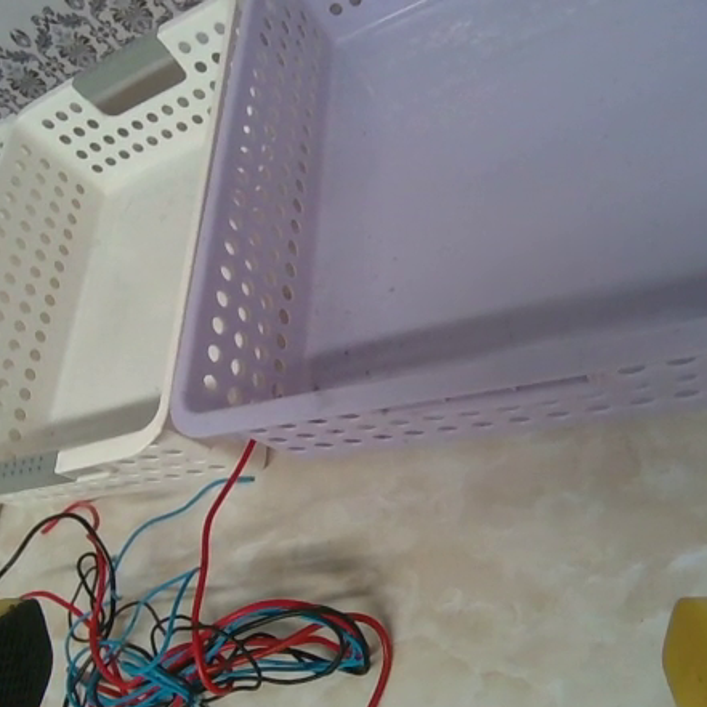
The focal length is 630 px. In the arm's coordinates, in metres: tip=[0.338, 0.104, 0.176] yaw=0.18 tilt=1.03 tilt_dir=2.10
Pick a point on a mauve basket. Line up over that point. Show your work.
Mauve basket: pixel (492, 215)
Going straight down, the gripper lands at: (587, 681)
Gap right in the image ≈ -0.007 m
Gap up in the image ≈ 0.214 m
Image right, in the arm's axes = (cos(yaw), sin(yaw)) = (cos(0.18), sin(0.18)) = (0.984, 0.179)
Image up, in the arm's axes = (-sin(yaw), cos(yaw)) = (-0.179, 0.984)
Move = gap right · image right + gap up · image up = -0.007 · (0.984, 0.179) + 0.214 · (-0.179, 0.984) = (-0.045, 0.209) m
Target = tip + move = (0.338, 0.104) + (-0.045, 0.209) = (0.293, 0.313) m
Distance to move = √((-0.045)² + 0.209²) = 0.214 m
Already lined up (within 0.02 m)? 0.214 ≥ 0.02, so no
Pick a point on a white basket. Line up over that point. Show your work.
White basket: pixel (44, 396)
Going straight down, the gripper lands at: (587, 681)
Gap right in the image ≈ -0.327 m
Gap up in the image ≈ 0.189 m
Image right, in the arm's axes = (cos(yaw), sin(yaw)) = (cos(0.18), sin(0.18)) = (0.984, 0.179)
Image up, in the arm's axes = (-sin(yaw), cos(yaw)) = (-0.179, 0.984)
Move = gap right · image right + gap up · image up = -0.327 · (0.984, 0.179) + 0.189 · (-0.179, 0.984) = (-0.356, 0.127) m
Target = tip + move = (0.338, 0.104) + (-0.356, 0.127) = (-0.018, 0.231) m
Distance to move = √((-0.356)² + 0.127²) = 0.378 m
Already lined up (within 0.02 m)? 0.378 ≥ 0.02, so no
